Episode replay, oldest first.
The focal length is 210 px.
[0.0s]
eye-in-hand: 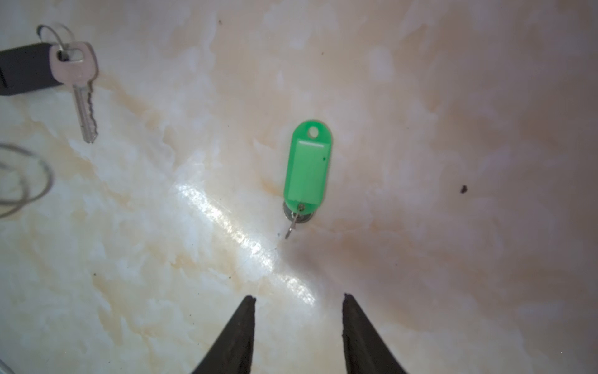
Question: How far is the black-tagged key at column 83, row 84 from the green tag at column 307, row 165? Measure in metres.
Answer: 0.141

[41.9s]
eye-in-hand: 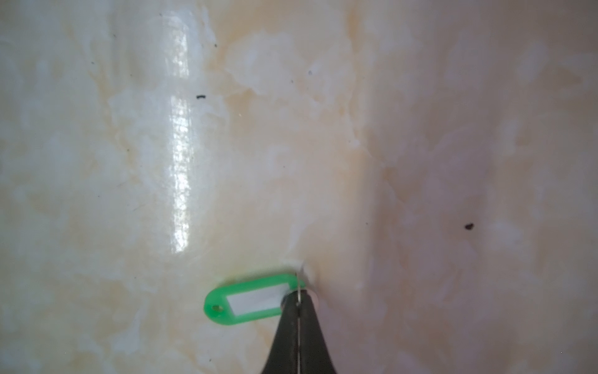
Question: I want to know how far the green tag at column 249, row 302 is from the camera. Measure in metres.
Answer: 0.101

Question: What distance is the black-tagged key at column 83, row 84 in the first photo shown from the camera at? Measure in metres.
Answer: 0.124

